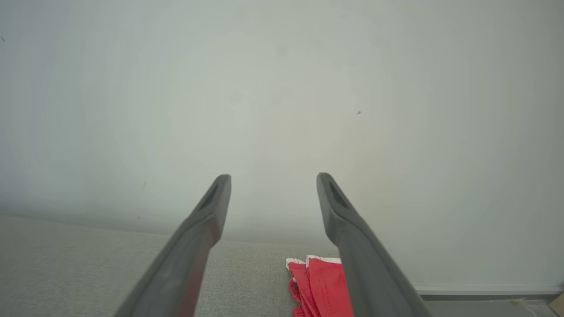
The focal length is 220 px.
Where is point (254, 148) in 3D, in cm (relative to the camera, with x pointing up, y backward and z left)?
(4.9, -39.6, 5.2)

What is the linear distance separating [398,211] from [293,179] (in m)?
0.243

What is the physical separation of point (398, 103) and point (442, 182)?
201 mm

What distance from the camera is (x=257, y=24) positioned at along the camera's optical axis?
1.021ft

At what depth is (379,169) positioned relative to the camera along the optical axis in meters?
0.418

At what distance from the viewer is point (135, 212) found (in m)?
0.459

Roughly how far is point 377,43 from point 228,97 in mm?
247

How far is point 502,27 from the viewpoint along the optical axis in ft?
1.007

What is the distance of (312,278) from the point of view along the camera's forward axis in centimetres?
28.7

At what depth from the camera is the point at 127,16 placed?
30.3cm

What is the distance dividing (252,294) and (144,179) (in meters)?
0.314

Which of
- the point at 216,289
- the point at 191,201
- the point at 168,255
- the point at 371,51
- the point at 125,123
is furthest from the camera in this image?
the point at 191,201

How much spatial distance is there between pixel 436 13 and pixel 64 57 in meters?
0.581

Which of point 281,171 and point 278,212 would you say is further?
point 278,212

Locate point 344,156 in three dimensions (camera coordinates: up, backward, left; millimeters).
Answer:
(34, -406, -118)

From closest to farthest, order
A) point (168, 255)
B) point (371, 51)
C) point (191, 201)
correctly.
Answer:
point (168, 255)
point (371, 51)
point (191, 201)

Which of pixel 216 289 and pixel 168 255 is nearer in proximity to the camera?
pixel 168 255

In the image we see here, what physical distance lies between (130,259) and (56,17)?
383 mm

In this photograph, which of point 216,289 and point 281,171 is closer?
point 216,289

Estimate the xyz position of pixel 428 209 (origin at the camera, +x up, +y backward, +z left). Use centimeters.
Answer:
(-7.7, -46.2, -32.0)

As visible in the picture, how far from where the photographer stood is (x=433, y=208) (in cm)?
46.0

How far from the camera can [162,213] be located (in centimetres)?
46.0

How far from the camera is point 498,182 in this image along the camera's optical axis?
0.431 metres
